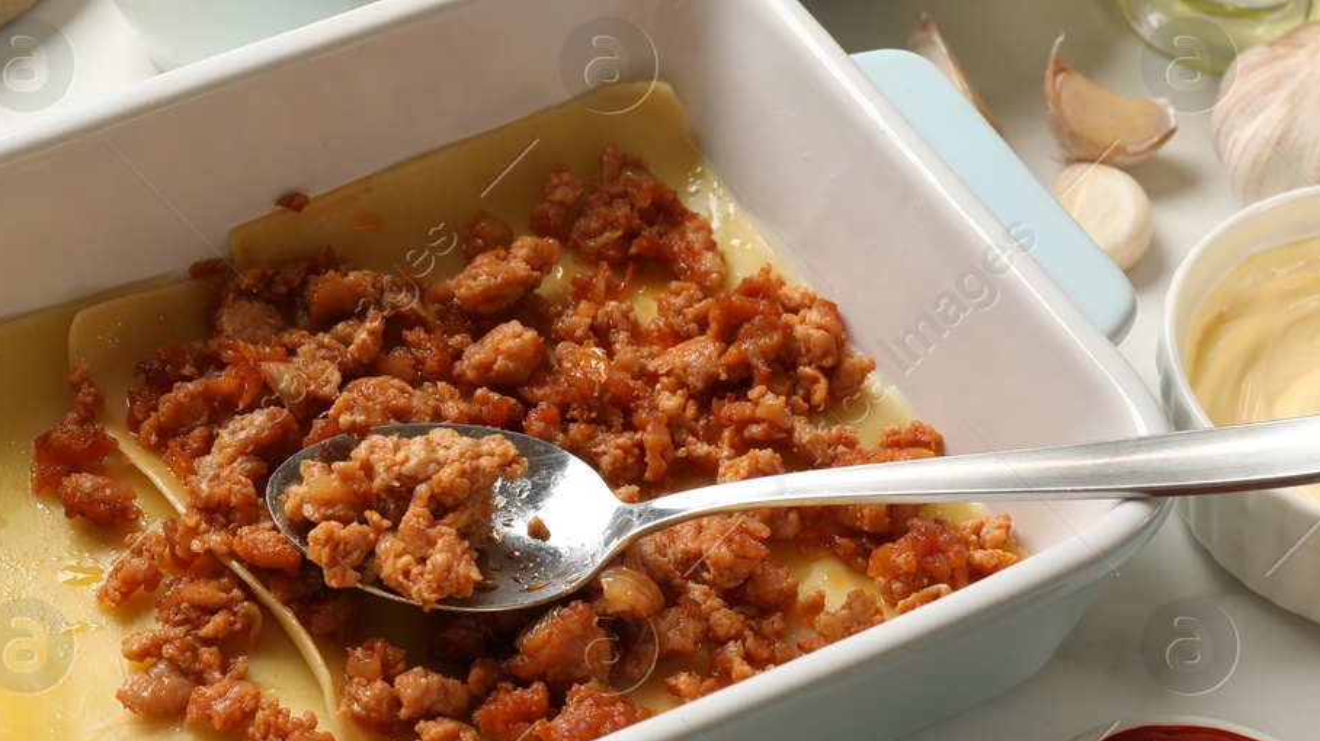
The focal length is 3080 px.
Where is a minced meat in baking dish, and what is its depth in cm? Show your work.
Position in the image: (528, 363)
Edges: (103, 586), (926, 426)
Apparent size = sqrt((926 - 103)^2 + (586 - 426)^2) = 838 px
Actual size: about 16.4 cm
Depth = focal length * actual size / apparent size = 3080 * 16.4 / 838 = 60.3 cm
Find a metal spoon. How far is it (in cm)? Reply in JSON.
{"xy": [929, 477], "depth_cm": 55.6}
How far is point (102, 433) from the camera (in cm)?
60.8
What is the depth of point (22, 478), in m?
0.609
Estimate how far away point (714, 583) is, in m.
0.583
